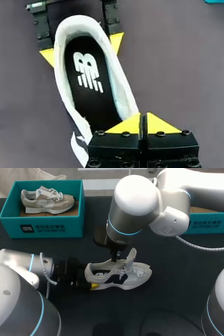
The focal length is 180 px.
Tell me the depth offset from the spot at <74, 69> to the spot at <61, 138>.
3.6 cm
How long would a straight line from the black insole at <90, 86> to the spot at <61, 138> be?
10.8 cm
how far is the spot at <10, 96> from the spot at <74, 69> in real life
13.2 cm
What's the range from the camera to the black insole at <90, 86>?
24.4 cm
How far away from the viewer does the spot at <34, 140> sit?
27.0 cm
The spot at <35, 28> closer than 40 cm to the lens? (Y/N)
Y
What's the depth to the spot at <10, 96>?
26.6 cm
If I drew a straight line from the spot at <79, 87> to the spot at <60, 153>, how long would it be?
12.6 cm
